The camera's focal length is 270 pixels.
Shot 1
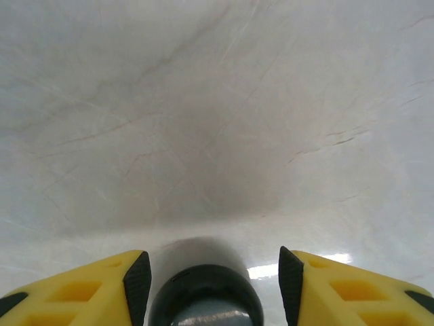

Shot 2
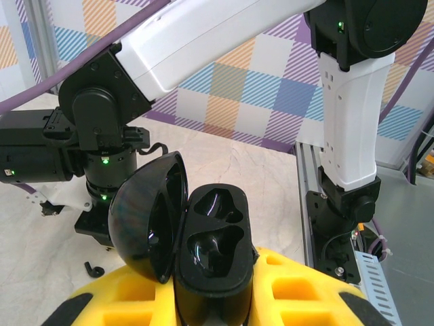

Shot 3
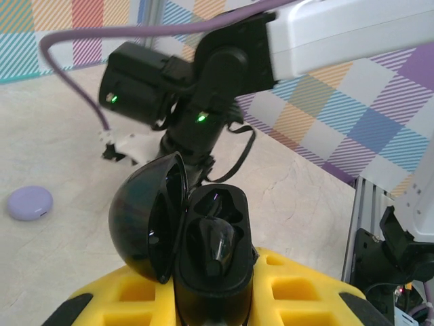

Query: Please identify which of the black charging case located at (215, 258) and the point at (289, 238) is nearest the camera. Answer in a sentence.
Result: I'd say the black charging case located at (215, 258).
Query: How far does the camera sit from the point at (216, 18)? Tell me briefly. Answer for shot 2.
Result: Somewhere near 20.8 cm.
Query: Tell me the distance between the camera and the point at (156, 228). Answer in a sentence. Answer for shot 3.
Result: I'd estimate 6.5 cm.
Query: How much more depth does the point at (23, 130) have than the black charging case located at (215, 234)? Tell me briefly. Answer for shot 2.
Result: by 15.7 cm
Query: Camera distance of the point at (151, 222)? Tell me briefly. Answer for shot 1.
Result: Roughly 11.7 cm from the viewpoint.
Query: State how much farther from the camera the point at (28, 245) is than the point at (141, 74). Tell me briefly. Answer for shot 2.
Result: 15.9 cm farther.
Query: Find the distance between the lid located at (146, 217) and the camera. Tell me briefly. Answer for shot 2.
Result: 6.8 cm from the camera.
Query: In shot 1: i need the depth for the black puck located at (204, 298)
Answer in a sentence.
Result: I'd say 10.5 cm.
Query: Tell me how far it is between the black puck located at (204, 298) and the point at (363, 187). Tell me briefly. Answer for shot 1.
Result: About 8.8 cm.
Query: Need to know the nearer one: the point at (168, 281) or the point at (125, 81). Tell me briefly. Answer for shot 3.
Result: Closer: the point at (168, 281)
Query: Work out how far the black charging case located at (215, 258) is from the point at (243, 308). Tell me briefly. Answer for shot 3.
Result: ~1.4 cm
